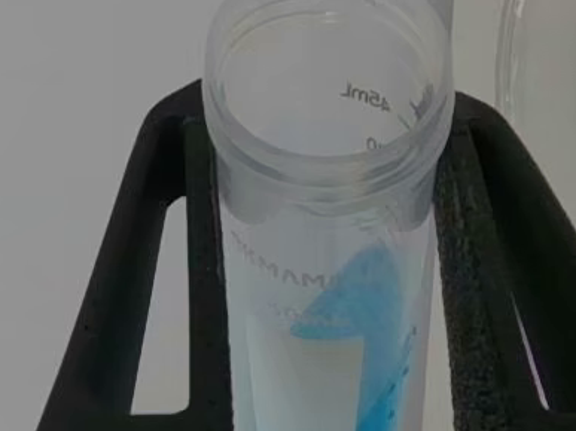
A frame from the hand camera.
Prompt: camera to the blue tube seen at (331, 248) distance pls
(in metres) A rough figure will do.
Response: The depth is 0.12 metres.

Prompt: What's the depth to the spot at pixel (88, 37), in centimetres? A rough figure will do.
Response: The camera is 39 centimetres from the spot at pixel (88, 37).

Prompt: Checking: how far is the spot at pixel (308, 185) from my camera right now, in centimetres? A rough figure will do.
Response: About 11 centimetres.

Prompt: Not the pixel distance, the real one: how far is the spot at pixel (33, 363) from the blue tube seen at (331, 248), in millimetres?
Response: About 295 millimetres apart.

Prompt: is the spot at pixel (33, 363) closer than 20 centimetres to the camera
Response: Nope.

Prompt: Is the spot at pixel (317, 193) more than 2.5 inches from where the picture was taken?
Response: Yep.

